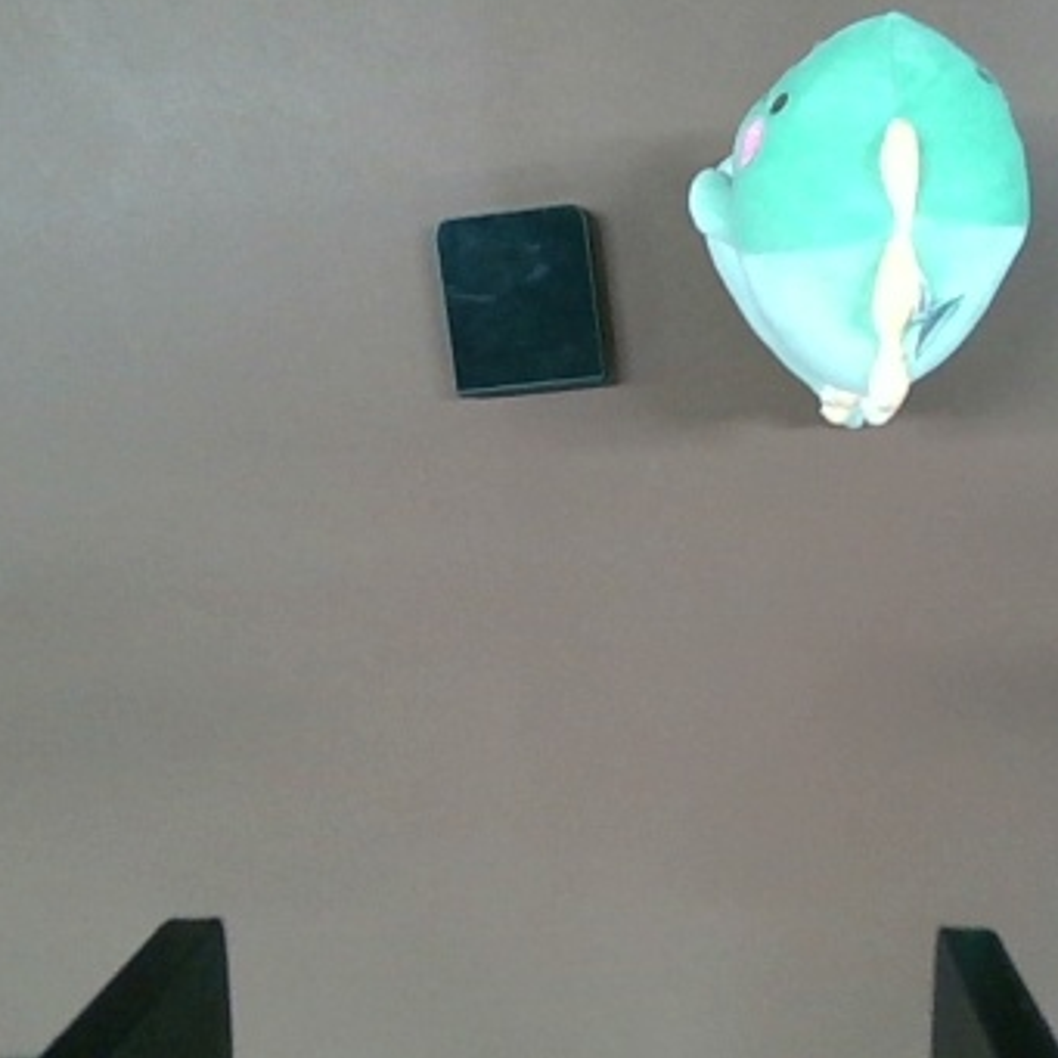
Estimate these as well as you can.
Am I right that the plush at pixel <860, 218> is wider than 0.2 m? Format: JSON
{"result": false}
